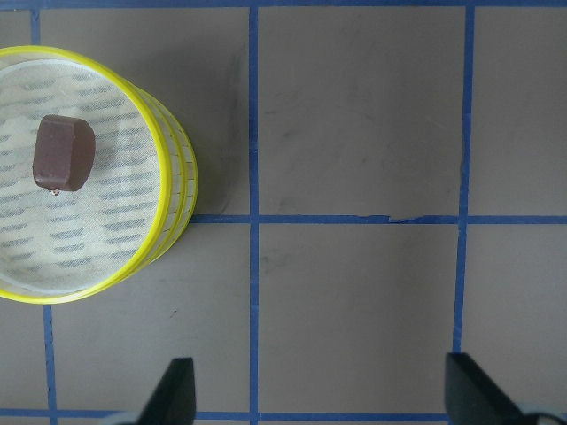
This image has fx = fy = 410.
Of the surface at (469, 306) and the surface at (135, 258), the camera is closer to the surface at (135, 258).
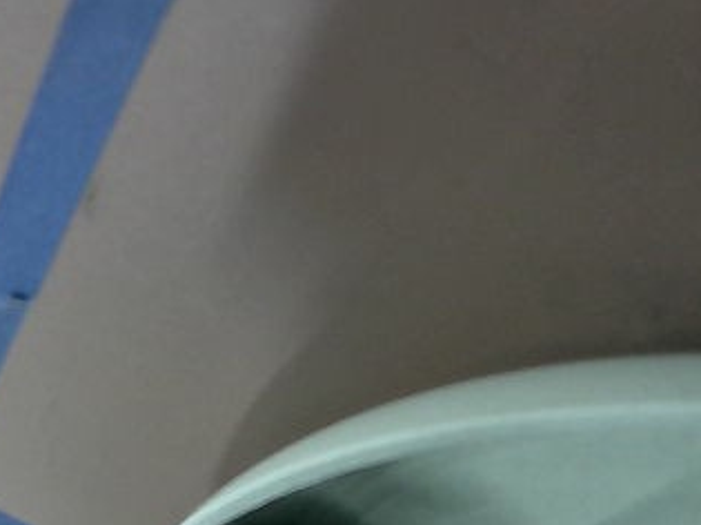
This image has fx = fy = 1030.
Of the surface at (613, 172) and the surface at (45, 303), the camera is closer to the surface at (613, 172).
